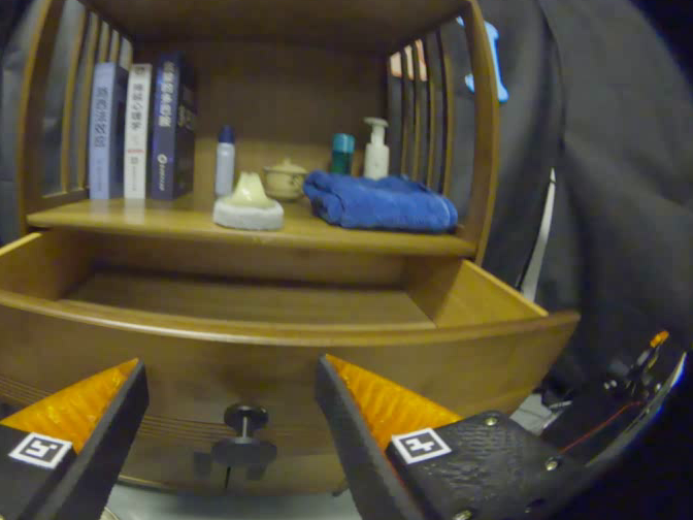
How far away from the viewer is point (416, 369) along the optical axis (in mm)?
193

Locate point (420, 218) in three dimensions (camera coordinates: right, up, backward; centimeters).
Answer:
(9.3, 5.6, -40.8)

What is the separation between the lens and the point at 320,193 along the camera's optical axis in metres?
0.446

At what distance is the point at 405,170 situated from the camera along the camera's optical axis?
1.973 feet

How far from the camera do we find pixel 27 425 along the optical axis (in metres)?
0.056

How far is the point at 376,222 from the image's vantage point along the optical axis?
39.3 centimetres

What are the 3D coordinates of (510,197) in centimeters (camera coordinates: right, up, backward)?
(49.5, 18.6, -88.5)

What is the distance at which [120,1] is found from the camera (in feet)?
0.876

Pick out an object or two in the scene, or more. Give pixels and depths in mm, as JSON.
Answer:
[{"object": "countertop", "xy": [144, 220], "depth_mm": 308}, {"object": "wooden drawer", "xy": [242, 337], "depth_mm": 160}, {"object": "lidded ceramic jar", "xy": [285, 179], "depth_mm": 541}, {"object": "small white bottle", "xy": [225, 160], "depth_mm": 515}, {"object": "folded blue towel", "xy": [382, 201], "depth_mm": 393}, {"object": "pump bottle", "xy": [376, 149], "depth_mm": 599}]

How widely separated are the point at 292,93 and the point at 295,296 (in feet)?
1.502

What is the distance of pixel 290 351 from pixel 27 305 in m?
0.156

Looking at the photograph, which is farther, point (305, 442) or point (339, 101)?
point (339, 101)

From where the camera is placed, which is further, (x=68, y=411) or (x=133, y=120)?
(x=133, y=120)

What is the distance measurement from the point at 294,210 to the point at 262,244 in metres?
0.175

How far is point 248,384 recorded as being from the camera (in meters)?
0.168

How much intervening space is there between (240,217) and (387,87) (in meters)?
0.505

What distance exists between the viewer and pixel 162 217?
0.331 m

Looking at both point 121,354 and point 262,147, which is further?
point 262,147
